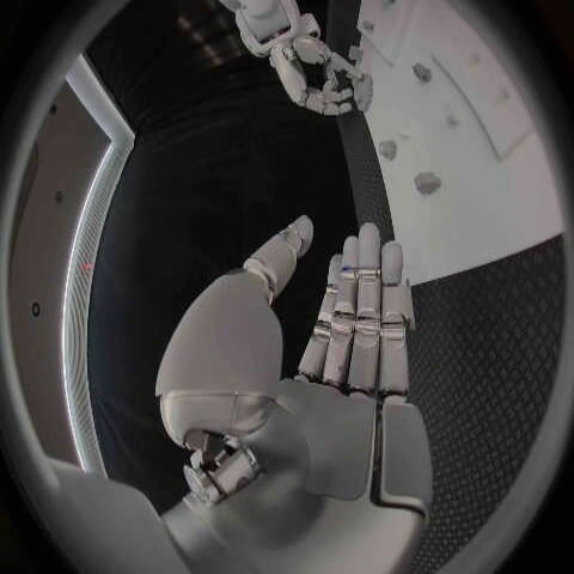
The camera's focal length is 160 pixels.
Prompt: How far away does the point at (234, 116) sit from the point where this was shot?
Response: 88.3 cm.

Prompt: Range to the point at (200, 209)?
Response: 75.9 cm.

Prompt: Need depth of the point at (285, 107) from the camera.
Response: 81.3 cm.

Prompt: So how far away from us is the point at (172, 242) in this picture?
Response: 71.1 cm.

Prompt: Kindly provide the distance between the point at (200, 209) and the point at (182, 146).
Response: 62.4 cm.

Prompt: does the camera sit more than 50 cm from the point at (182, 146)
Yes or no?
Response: Yes.

